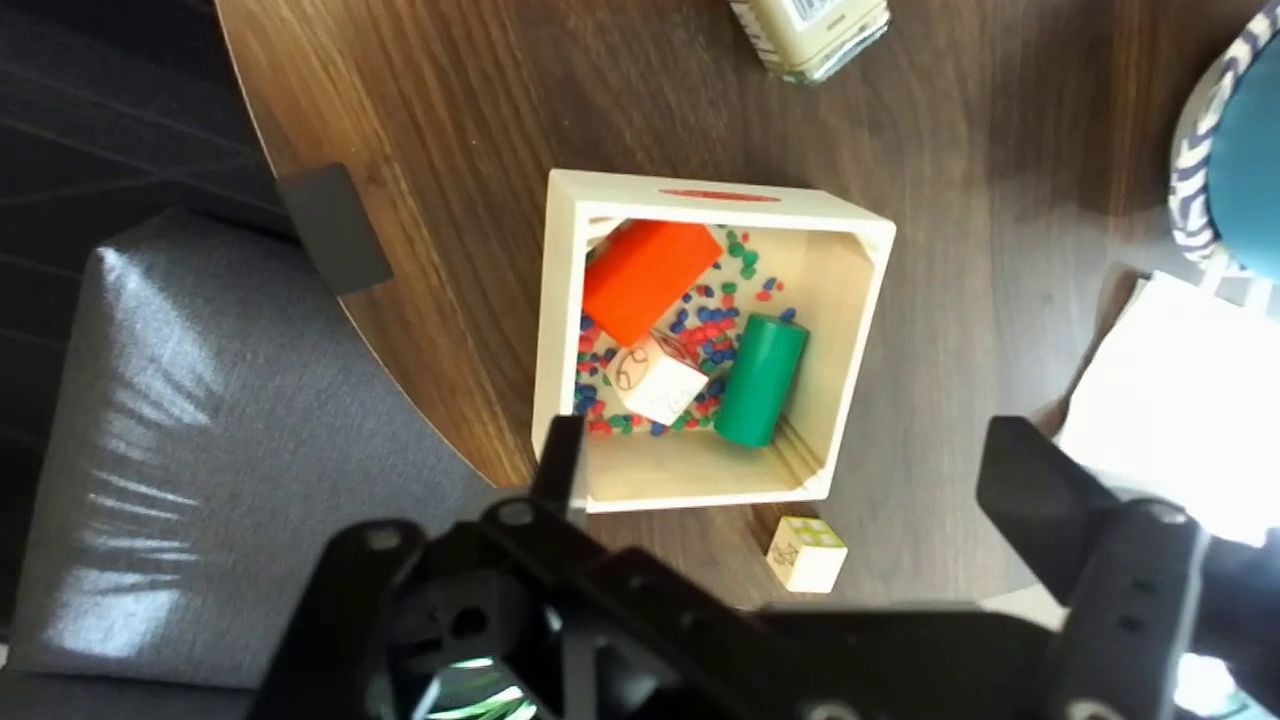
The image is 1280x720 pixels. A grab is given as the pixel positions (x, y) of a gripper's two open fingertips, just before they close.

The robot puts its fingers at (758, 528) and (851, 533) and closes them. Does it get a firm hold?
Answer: Yes

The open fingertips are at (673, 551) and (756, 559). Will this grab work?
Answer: No

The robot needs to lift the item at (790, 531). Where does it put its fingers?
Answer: [[763, 579], [836, 511]]

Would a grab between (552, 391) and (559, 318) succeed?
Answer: No

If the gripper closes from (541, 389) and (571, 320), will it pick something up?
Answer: No

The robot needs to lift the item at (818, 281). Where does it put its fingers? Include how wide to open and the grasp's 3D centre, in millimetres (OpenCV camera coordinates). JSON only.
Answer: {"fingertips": [[725, 247], [747, 151]], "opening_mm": 40, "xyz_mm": [38, -67, 304]}

